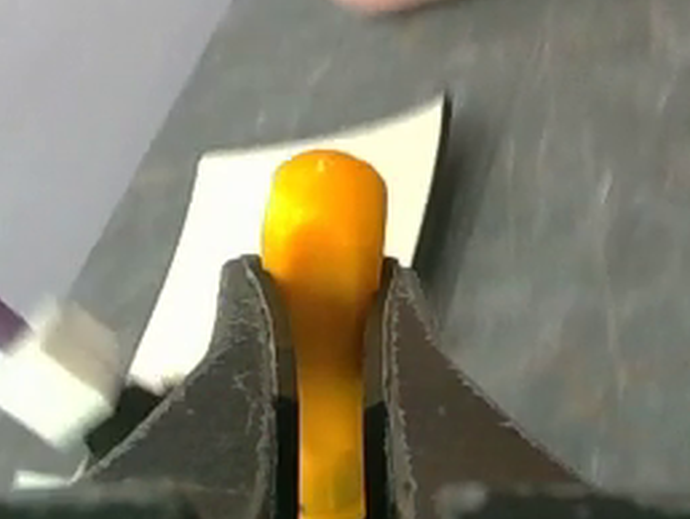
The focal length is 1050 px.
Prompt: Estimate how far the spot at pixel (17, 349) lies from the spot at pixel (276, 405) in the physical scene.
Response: approx. 9.7 cm

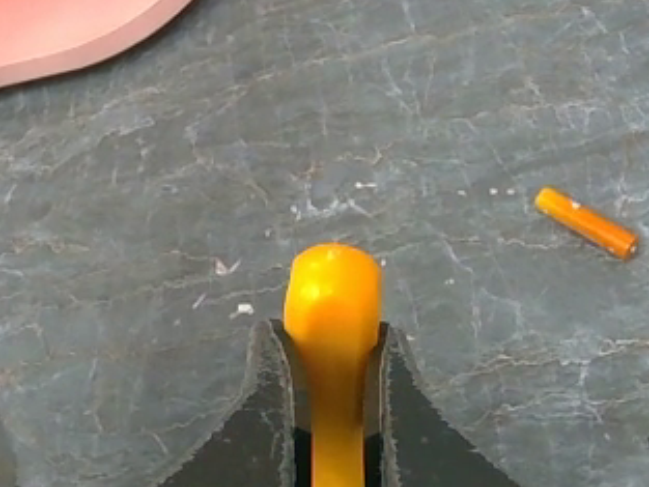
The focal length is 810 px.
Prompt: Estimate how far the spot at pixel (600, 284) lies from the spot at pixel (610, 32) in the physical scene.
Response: approx. 12.7 cm

